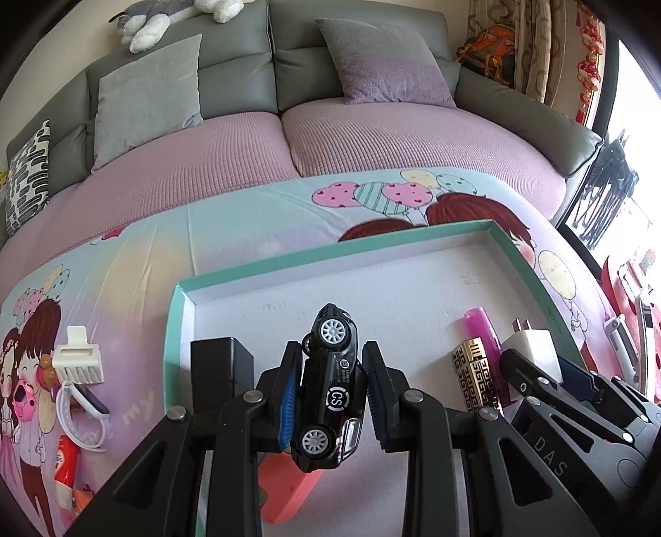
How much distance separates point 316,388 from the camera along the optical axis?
91mm

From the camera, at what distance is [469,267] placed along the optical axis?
0.683 feet

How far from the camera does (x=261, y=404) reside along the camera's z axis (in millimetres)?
74

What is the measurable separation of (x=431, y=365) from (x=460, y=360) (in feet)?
0.069

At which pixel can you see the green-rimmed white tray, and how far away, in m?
(372, 240), 0.192 m

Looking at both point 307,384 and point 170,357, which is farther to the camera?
point 170,357

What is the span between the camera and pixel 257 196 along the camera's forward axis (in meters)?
0.289

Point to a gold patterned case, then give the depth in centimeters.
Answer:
(475, 376), 13.2 centimeters

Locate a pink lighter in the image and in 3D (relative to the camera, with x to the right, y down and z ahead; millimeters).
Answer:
[481, 331], at (113, 34, 162)

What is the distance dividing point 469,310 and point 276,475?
17.3 centimetres

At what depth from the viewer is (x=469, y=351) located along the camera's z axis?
0.466ft

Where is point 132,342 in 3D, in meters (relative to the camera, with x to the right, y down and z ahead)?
(-0.176, 0.051, 0.172)

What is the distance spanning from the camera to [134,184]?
0.357m

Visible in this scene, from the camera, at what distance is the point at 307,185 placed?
30.2 centimetres

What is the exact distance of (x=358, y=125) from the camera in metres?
0.443

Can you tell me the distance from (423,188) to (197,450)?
1.080 ft

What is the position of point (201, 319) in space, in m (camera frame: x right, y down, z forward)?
(-0.103, 0.028, 0.184)

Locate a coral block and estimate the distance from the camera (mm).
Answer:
[285, 492], 99 mm

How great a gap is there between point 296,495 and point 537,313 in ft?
0.751

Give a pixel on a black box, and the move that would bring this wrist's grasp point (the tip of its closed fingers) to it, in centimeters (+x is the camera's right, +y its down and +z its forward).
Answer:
(221, 364), offset (-5.8, 0.8, -0.7)

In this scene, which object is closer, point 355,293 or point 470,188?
point 355,293

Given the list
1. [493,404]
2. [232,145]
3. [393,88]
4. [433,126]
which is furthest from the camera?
[393,88]

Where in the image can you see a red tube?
(66, 467)
